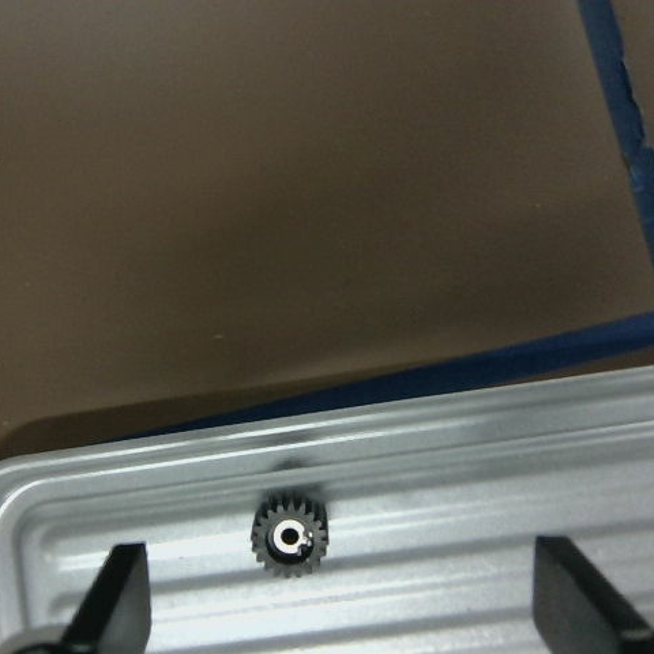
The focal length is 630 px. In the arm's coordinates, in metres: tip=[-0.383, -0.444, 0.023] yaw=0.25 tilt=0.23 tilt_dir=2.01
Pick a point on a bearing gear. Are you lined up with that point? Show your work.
Bearing gear: pixel (289, 532)
Going straight down, the gripper lands at: (335, 534)
Gap right in the image ≈ -0.013 m
Gap up in the image ≈ 0.001 m
Image right, in the arm's axes = (cos(yaw), sin(yaw)) = (cos(0.25), sin(0.25)) = (0.969, 0.247)
Image up, in the arm's axes = (-sin(yaw), cos(yaw)) = (-0.247, 0.969)
Move = gap right × image right + gap up × image up = -0.013 × (0.969, 0.247) + 0.001 × (-0.247, 0.969) = (-0.013, -0.002) m
Target = tip + move = (-0.383, -0.444) + (-0.013, -0.002) = (-0.396, -0.446) m
Distance to move = √((-0.013)² + (-0.002)²) = 0.013 m
Lined up (within 0.02 m)? 0.013 < 0.02, so yes
